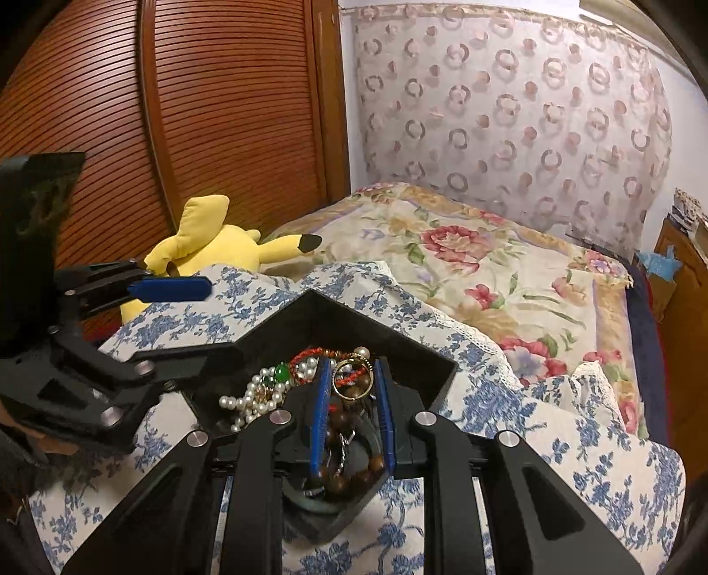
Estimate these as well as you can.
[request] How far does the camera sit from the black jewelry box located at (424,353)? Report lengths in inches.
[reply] around 6.3in
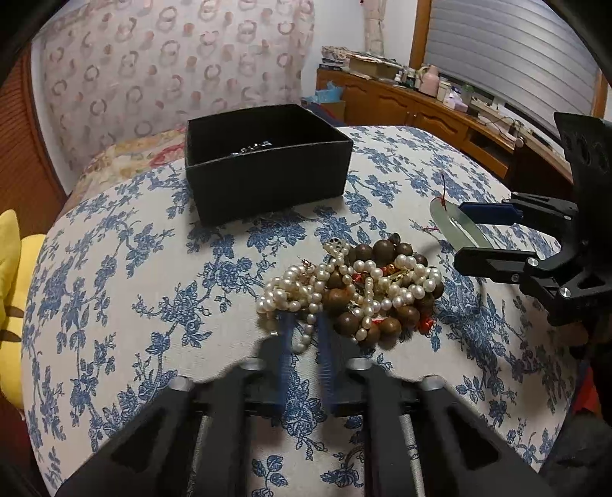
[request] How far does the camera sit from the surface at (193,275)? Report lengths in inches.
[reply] around 5.8in
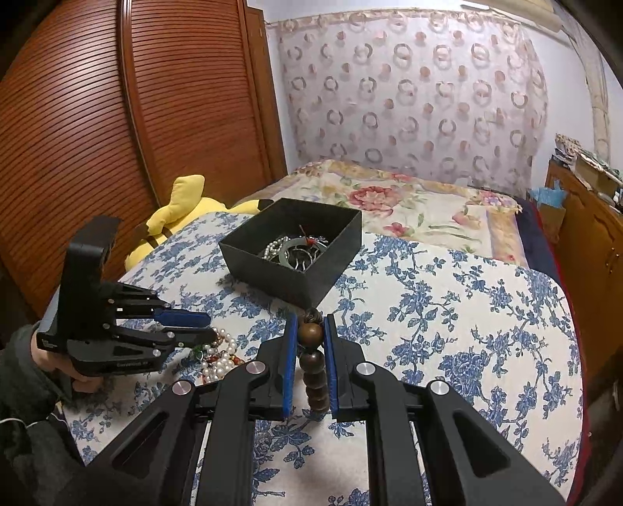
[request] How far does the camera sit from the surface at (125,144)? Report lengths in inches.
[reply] around 24.5in
